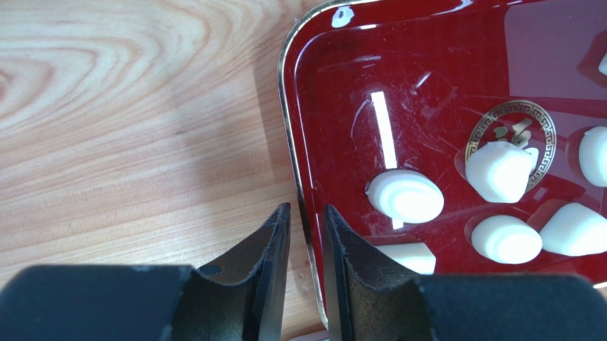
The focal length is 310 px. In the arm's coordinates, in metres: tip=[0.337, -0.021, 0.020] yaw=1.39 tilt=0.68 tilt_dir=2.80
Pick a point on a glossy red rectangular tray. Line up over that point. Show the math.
Glossy red rectangular tray: at (475, 70)
Going straight down, the gripper lands at: (305, 212)
Gap right in the image ≈ 0.086 m
Gap up in the image ≈ 0.071 m
Image right, in the arm's axes = (cos(yaw), sin(yaw)) = (cos(1.39), sin(1.39)) = (0.180, 0.984)
Image up, in the arm's axes = (-sin(yaw), cos(yaw)) = (-0.984, 0.180)
Move = gap right × image right + gap up × image up = 0.086 × (0.180, 0.984) + 0.071 × (-0.984, 0.180) = (-0.054, 0.097) m
New position = tip + move = (0.337, -0.021) + (-0.054, 0.097) = (0.283, 0.076) m
Length of the move = √((-0.054)² + 0.097²) = 0.111 m
Lined up already (within 0.02 m)? 0.111 ≥ 0.02, so no
